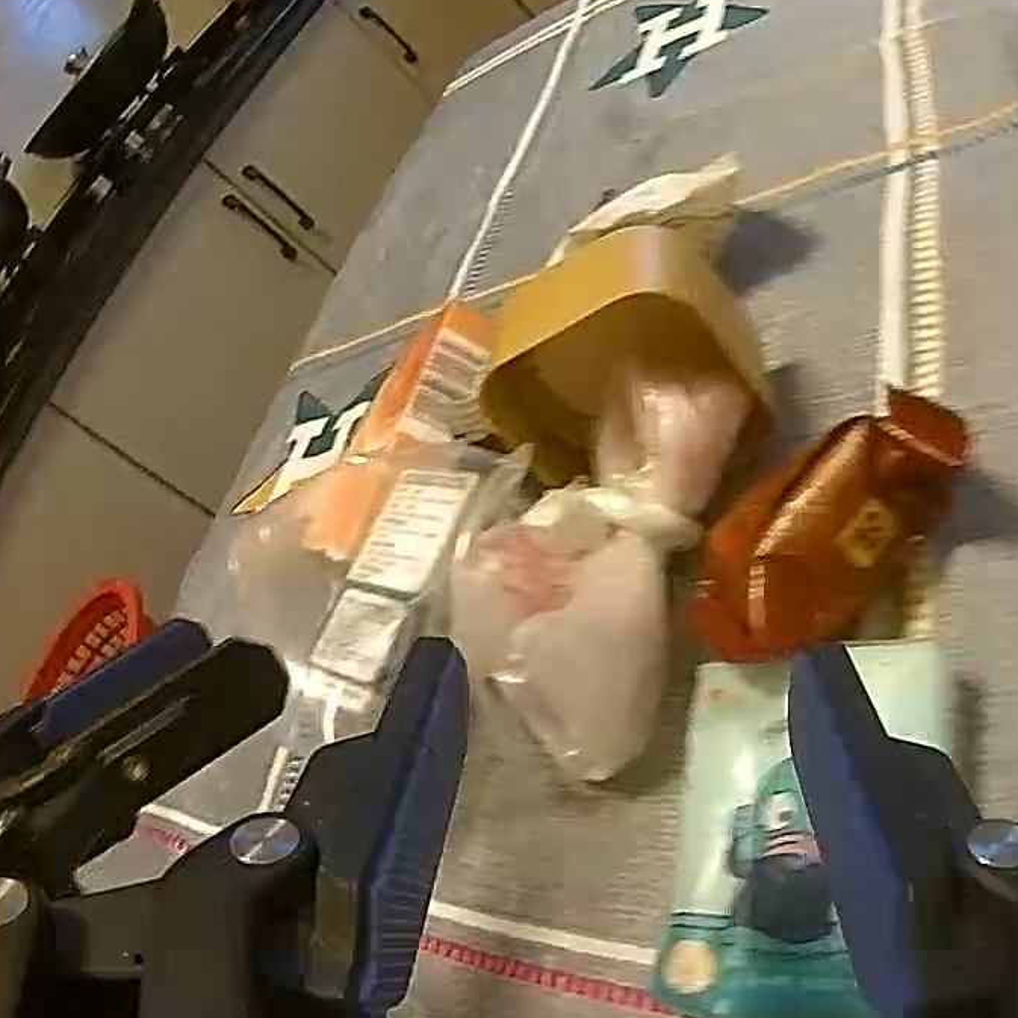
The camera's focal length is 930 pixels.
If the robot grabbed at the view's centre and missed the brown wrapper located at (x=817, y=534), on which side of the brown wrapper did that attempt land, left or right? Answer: Left
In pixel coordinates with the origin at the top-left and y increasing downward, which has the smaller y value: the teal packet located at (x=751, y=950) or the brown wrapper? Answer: The brown wrapper
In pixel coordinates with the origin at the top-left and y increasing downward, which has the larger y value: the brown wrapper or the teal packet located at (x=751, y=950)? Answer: The teal packet
